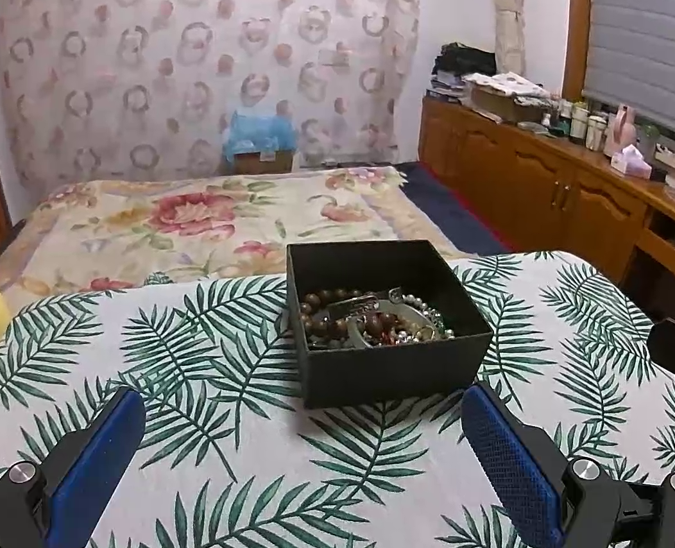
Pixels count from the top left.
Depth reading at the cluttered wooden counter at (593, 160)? 4.2 ft
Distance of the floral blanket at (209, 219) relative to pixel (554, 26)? 6.5 ft
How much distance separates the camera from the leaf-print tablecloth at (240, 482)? 0.7 ft
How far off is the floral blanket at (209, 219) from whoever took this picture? 3.7 ft
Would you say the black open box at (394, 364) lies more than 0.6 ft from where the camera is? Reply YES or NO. YES
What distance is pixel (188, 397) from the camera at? 0.8 ft
